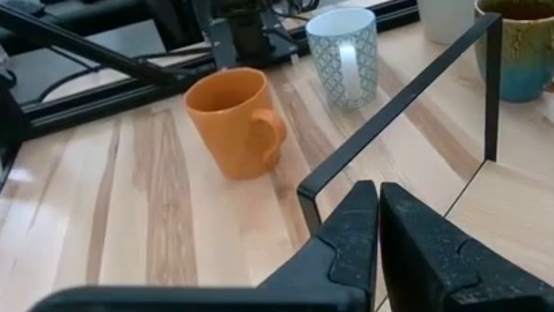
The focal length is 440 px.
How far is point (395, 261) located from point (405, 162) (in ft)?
1.25

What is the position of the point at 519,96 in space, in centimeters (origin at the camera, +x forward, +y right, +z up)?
(45.9, 27.5, 6.6)

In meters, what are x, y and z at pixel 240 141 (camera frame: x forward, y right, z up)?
(0.448, -0.035, 0.015)

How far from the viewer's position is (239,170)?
480mm

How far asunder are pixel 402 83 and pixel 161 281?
372 millimetres

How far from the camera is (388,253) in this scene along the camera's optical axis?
0.09m

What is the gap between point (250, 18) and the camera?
0.66 meters

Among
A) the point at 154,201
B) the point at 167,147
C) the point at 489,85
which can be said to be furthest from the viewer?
the point at 167,147

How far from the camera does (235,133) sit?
44.1 centimetres

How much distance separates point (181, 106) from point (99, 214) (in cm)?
20.9

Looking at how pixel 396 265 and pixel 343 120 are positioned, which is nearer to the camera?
pixel 396 265

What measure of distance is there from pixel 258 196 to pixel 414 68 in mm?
294

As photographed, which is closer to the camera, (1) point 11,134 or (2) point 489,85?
(2) point 489,85

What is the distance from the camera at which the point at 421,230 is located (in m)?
0.07

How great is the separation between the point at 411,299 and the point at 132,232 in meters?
0.44

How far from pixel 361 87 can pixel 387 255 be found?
0.45 m

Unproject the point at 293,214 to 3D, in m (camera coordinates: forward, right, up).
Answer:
(0.433, 0.017, -0.056)

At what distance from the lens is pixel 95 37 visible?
3.289ft

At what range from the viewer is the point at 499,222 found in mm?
303

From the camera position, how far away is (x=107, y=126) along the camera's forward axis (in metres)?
0.66

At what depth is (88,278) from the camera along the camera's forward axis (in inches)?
17.31

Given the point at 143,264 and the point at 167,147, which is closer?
the point at 143,264

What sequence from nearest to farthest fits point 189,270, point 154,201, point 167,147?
1. point 189,270
2. point 154,201
3. point 167,147
